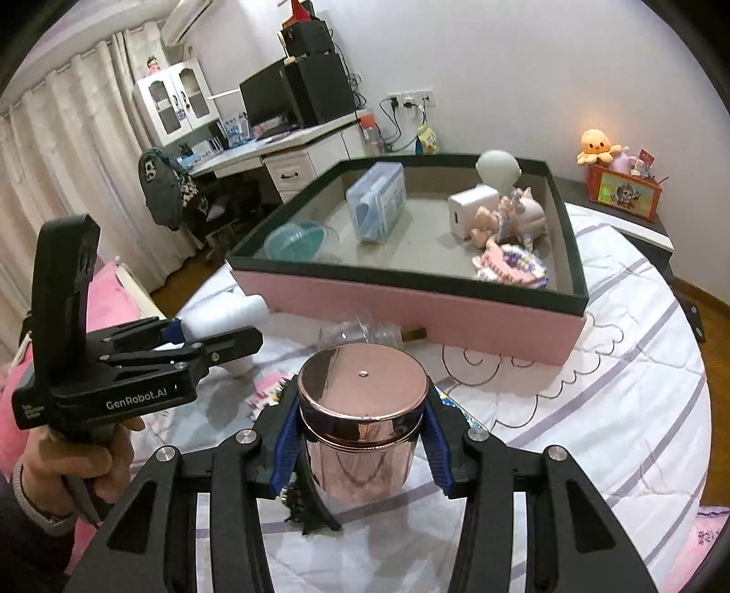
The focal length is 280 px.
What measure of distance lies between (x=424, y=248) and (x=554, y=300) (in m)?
0.148

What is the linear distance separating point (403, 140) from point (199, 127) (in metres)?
1.712

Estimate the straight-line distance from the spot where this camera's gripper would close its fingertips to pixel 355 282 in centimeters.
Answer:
7.2

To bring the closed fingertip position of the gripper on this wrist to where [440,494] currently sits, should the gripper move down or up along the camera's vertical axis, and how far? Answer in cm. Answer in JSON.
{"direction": "down", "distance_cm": 5.6}

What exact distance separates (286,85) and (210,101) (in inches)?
52.35

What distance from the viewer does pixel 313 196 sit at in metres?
0.319

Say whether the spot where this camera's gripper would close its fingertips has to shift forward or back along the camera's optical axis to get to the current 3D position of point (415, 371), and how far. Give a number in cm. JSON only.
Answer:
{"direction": "back", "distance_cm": 3.6}

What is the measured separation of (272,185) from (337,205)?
6.661 ft

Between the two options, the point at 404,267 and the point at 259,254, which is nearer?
the point at 404,267

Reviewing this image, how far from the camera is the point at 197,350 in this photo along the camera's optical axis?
0.130 meters

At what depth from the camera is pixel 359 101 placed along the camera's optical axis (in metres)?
1.167

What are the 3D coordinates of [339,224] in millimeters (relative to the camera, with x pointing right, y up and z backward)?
(-24, 105, -324)

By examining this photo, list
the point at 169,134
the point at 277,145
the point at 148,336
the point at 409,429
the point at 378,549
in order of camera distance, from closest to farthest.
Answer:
the point at 409,429 < the point at 378,549 < the point at 148,336 < the point at 277,145 < the point at 169,134

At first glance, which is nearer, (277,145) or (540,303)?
(540,303)

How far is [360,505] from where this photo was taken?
123mm

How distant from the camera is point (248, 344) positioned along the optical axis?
0.162 metres

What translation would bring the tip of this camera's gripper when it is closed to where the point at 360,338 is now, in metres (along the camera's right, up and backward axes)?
(0.000, 0.020, -0.055)

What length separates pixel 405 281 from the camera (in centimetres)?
15.7

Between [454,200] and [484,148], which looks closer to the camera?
[454,200]

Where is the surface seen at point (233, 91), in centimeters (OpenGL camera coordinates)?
(-93.9, 164.7, -145.3)

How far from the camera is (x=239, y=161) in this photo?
121.9 cm

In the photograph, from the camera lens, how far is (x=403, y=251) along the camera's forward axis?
0.840ft

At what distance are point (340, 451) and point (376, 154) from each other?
1456mm

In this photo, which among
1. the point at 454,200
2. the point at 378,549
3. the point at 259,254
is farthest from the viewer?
the point at 259,254

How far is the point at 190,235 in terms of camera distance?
2135 millimetres

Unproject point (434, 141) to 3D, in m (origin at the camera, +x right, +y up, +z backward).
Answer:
(0.337, 0.778, -1.072)

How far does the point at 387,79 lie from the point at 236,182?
1.211 metres
